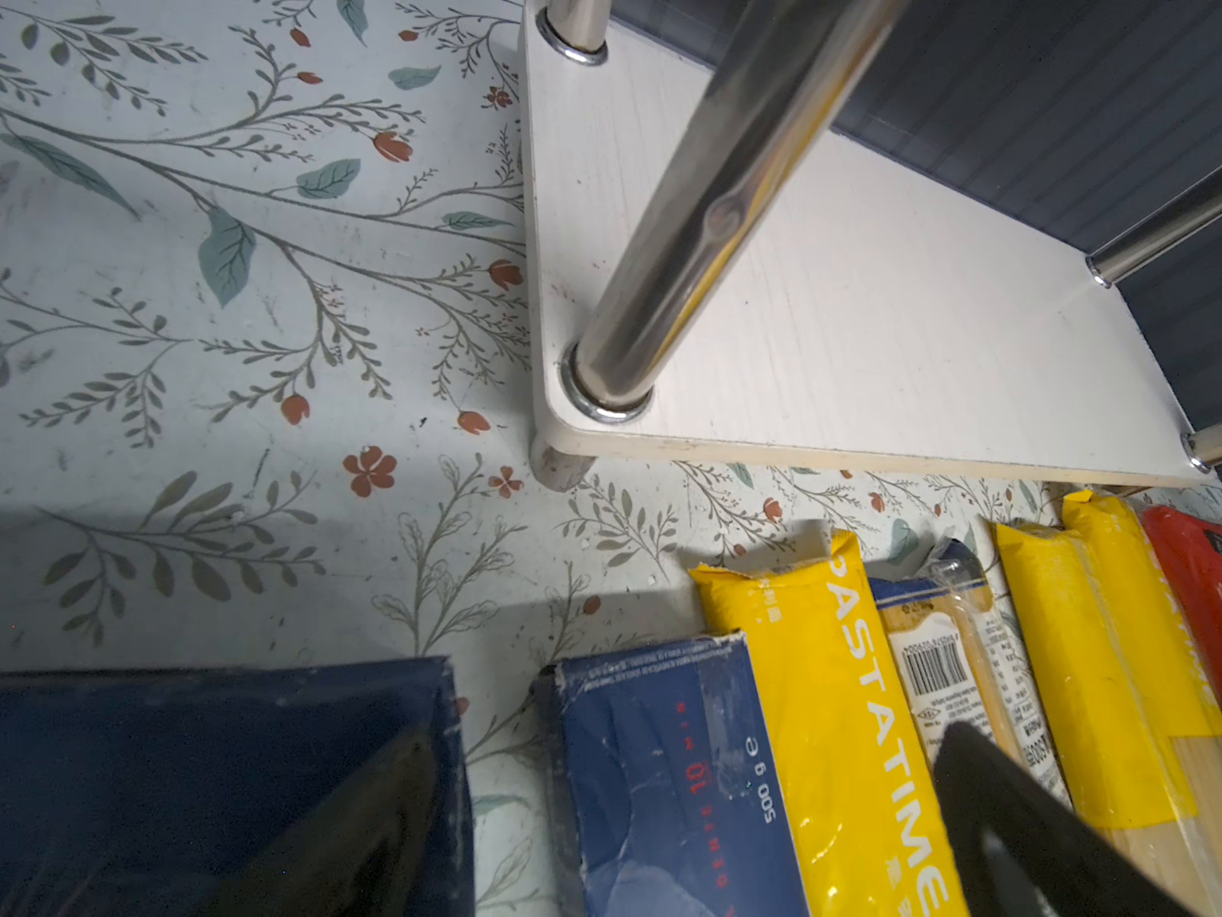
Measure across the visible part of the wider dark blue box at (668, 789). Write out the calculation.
Real size ≈ 7.1 cm
Edge pixels: (553, 808), (775, 773)
Size in the image = √((775 - 553)² + (808 - 773)²) = 225 px
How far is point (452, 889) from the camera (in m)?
0.096
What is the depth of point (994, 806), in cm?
7.8
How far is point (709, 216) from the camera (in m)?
0.101
